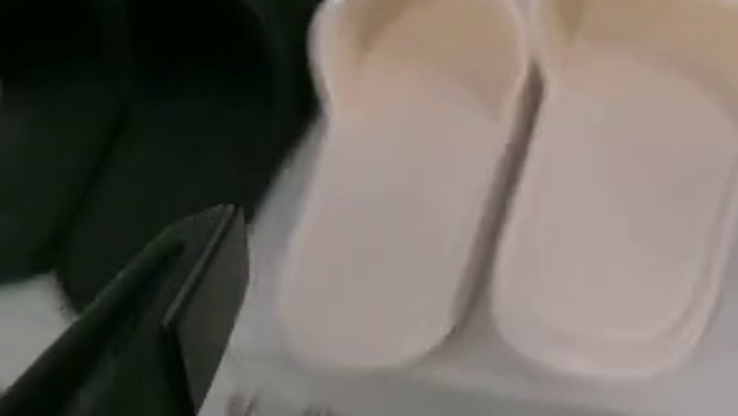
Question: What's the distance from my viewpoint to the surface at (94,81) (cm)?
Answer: Maybe 50.9 centimeters.

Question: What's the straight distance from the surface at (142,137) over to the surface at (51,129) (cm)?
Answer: About 5.1 centimeters, straight-line.

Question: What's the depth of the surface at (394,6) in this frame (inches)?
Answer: Roughly 17.0 inches from the viewpoint.

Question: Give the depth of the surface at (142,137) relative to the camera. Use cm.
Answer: It's about 47.9 centimeters away.

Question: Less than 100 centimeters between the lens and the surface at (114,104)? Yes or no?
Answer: Yes

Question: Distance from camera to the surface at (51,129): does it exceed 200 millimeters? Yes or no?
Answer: Yes

